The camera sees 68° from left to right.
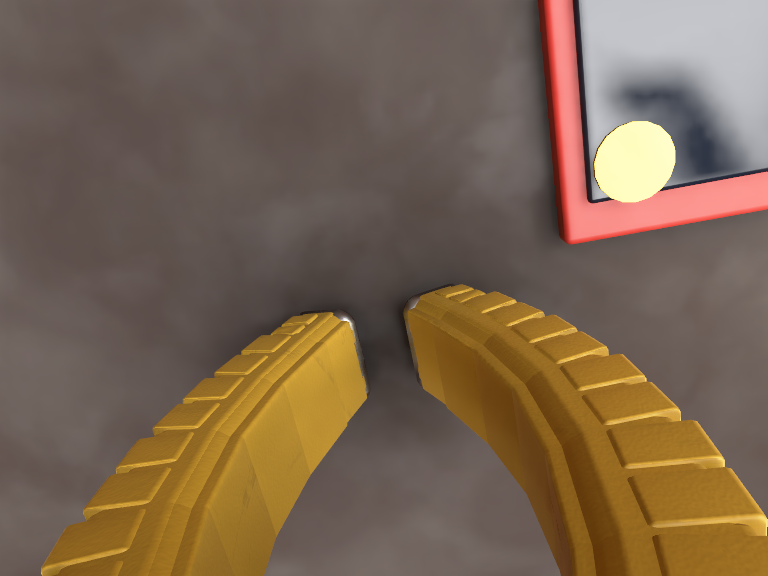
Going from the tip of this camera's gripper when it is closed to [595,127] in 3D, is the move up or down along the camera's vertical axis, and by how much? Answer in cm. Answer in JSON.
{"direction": "up", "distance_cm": 5.6}

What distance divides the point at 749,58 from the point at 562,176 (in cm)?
4.9

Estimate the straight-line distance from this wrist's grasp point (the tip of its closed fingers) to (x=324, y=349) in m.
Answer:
0.028

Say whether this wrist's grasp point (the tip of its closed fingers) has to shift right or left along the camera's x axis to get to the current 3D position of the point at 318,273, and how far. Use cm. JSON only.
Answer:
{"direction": "left", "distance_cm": 2.0}

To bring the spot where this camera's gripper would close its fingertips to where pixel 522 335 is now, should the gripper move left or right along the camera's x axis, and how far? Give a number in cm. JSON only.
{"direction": "right", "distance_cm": 2.9}

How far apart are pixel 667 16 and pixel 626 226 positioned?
5.0 cm

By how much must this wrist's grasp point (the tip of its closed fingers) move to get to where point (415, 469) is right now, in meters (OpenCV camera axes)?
(0.009, 0.043, 0.018)

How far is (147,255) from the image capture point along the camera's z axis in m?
0.162

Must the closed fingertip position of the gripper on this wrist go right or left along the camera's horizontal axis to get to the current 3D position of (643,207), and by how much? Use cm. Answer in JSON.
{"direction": "right", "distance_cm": 6.7}

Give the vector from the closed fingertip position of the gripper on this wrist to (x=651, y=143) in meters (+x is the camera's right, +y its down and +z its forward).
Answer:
(0.065, -0.053, -0.028)

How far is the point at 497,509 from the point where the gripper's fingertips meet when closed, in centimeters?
7.2

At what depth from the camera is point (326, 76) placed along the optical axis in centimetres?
14.6

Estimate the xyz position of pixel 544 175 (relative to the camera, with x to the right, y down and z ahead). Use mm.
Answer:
(44, -31, 154)

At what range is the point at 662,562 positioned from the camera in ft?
0.205

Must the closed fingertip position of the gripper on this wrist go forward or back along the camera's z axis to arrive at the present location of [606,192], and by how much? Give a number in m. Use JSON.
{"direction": "back", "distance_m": 0.024}

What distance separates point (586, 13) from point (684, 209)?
0.185ft

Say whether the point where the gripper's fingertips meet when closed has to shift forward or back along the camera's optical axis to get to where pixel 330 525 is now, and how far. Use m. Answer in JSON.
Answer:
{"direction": "forward", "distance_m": 0.025}

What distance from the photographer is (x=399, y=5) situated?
0.460 feet

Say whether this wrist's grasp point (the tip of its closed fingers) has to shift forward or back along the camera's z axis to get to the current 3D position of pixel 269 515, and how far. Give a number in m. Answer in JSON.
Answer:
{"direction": "back", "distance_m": 0.051}

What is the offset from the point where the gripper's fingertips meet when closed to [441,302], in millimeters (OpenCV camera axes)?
(14, -13, -18)
